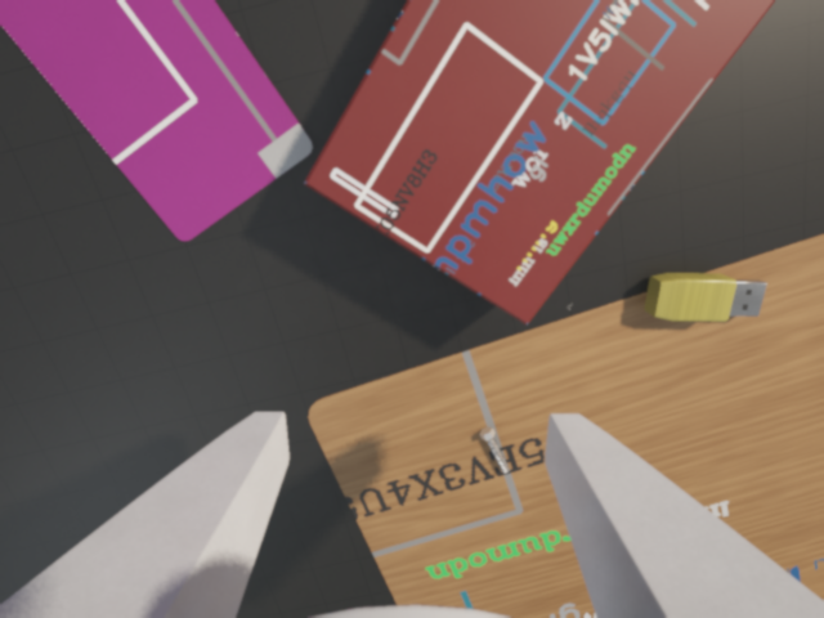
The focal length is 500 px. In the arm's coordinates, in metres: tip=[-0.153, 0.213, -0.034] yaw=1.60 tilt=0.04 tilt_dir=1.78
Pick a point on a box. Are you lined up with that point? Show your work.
Box: pixel (520, 128)
Where the gripper would land: (411, 353)
Gap right in the image ≈ 0.027 m
Gap up in the image ≈ 0.075 m
Image right, in the arm's axes = (cos(yaw), sin(yaw)) = (cos(1.60), sin(1.60)) = (-0.029, 1.000)
Image up, in the arm's axes = (-sin(yaw), cos(yaw)) = (-1.000, -0.029)
Move = gap right · image right + gap up · image up = 0.027 · (-0.029, 1.000) + 0.075 · (-1.000, -0.029) = (-0.076, 0.025) m
Goal = tip + move = (-0.153, 0.213) + (-0.076, 0.025) = (-0.229, 0.238) m
Length of the move = √((-0.076)² + 0.025²) = 0.080 m
Lined up (within 0.02 m)? 0.080 ≥ 0.02, so no
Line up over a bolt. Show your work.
Bolt: pixel (495, 448)
Where the gripper would land: (411, 353)
Gap right in the image ≈ 0.032 m
Gap up in the image ≈ -0.038 m
Image right, in the arm's axes = (cos(yaw), sin(yaw)) = (cos(1.60), sin(1.60)) = (-0.029, 1.000)
Image up, in the arm's axes = (-sin(yaw), cos(yaw)) = (-1.000, -0.029)
Move = gap right · image right + gap up · image up = 0.032 · (-0.029, 1.000) + (-0.038) · (-1.000, -0.029) = (0.037, 0.033) m
Goal = tip + move = (-0.153, 0.213) + (0.037, 0.033) = (-0.116, 0.246) m
Length of the move = √(0.037² + 0.033²) = 0.050 m
Lined up before the move (within 0.02 m)? 0.050 ≥ 0.02, so no
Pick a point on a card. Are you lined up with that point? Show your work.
Card: pixel (165, 98)
Where the gripper would land: (411, 353)
Gap right in the image ≈ -0.074 m
Gap up in the image ≈ 0.083 m
Image right, in the arm's axes = (cos(yaw), sin(yaw)) = (cos(1.60), sin(1.60)) = (-0.029, 1.000)
Image up, in the arm's axes = (-sin(yaw), cos(yaw)) = (-1.000, -0.029)
Move = gap right · image right + gap up · image up = -0.074 · (-0.029, 1.000) + 0.083 · (-1.000, -0.029) = (-0.081, -0.076) m
Goal = tip + move = (-0.153, 0.213) + (-0.081, -0.076) = (-0.234, 0.137) m
Length of the move = √((-0.081)² + (-0.076)²) = 0.111 m
Lined up (within 0.02 m)? 0.111 ≥ 0.02, so no
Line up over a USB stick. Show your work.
USB stick: pixel (703, 296)
Where the gripper would land: (411, 353)
Gap right in the image ≈ 0.096 m
Gap up in the image ≈ 0.023 m
Image right, in the arm's axes = (cos(yaw), sin(yaw)) = (cos(1.60), sin(1.60)) = (-0.029, 1.000)
Image up, in the arm's axes = (-sin(yaw), cos(yaw)) = (-1.000, -0.029)
Move = gap right · image right + gap up · image up = 0.096 · (-0.029, 1.000) + 0.023 · (-1.000, -0.029) = (-0.026, 0.095) m
Goal = tip + move = (-0.153, 0.213) + (-0.026, 0.095) = (-0.179, 0.308) m
Length of the move = √((-0.026)² + 0.095²) = 0.098 m
Lined up before the move (within 0.02 m)? 0.098 ≥ 0.02, so no
